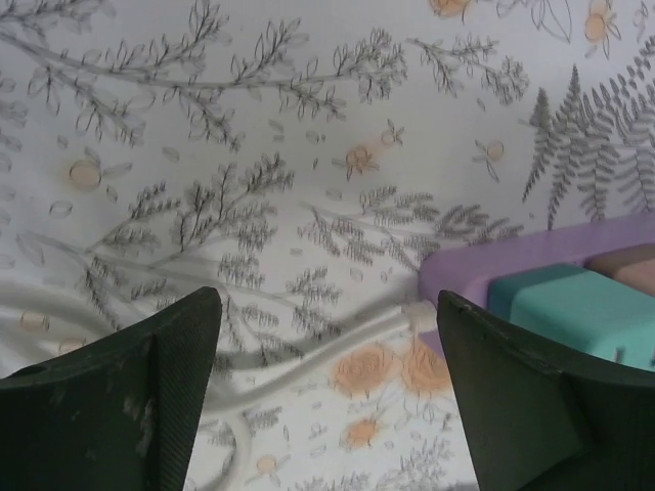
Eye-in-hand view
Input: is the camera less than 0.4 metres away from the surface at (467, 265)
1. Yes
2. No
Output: 1. Yes
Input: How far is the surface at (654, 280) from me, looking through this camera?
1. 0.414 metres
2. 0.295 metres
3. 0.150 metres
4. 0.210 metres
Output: 3. 0.150 metres
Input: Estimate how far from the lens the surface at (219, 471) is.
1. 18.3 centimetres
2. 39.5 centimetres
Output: 1. 18.3 centimetres
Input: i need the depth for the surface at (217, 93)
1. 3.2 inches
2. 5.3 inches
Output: 2. 5.3 inches
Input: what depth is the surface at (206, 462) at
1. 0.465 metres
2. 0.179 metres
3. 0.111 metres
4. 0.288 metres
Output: 2. 0.179 metres
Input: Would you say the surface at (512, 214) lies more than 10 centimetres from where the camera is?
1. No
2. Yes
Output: 2. Yes
